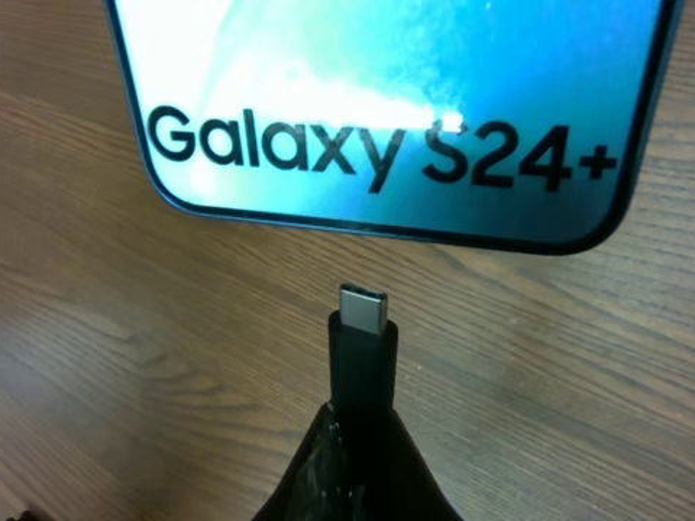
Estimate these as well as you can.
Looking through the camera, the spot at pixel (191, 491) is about 38.3 centimetres away.
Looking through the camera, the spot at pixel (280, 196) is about 7.4 centimetres away.
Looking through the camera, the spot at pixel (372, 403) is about 8.5 centimetres away.
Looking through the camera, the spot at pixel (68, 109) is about 46.6 centimetres away.
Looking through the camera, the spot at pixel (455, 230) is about 6.8 centimetres away.
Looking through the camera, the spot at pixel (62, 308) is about 45.4 centimetres away.
